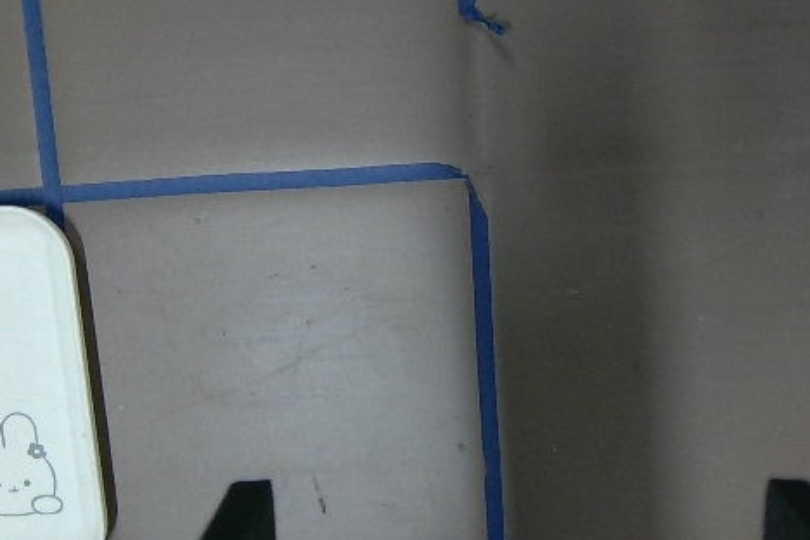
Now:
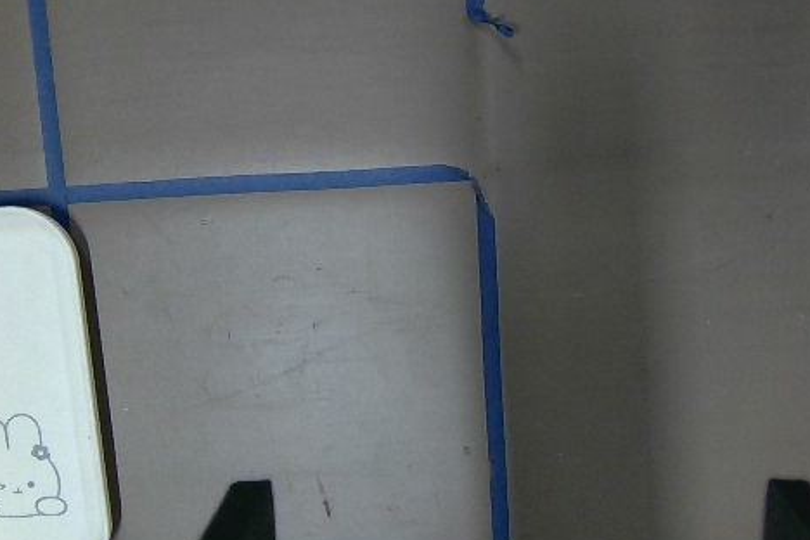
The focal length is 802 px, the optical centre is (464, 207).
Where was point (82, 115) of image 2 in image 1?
[76, 114]
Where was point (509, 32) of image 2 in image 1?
[501, 30]
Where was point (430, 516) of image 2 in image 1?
[424, 513]
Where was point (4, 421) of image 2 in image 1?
[0, 420]
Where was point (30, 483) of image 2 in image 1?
[26, 482]
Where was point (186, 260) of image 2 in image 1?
[180, 259]
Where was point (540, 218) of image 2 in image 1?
[533, 216]
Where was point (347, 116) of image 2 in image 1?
[340, 115]
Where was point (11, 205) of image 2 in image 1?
[6, 204]
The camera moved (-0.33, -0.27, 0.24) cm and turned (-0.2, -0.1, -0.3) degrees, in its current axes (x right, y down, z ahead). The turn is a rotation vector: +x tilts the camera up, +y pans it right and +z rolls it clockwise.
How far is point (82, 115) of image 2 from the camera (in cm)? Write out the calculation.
Match in image 1: (76, 114)
Lens distortion: small
With the camera's turn undone = (76, 114) rotated by (0.2, 0.1, 0.3) degrees = (78, 109)
Shift in y = 109 - 115 = -6 px, too small to triangulate
Depth by eye ≈ 44.6 cm
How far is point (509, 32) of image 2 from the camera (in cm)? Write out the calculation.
Match in image 1: (501, 30)
Lens distortion: small
With the camera's turn undone = (501, 30) rotated by (0.2, 0.1, 0.3) degrees = (503, 27)
Shift in x = 503 - 509 = -6 px, too small to triangulate
Depth by eye ≈ 43.9 cm
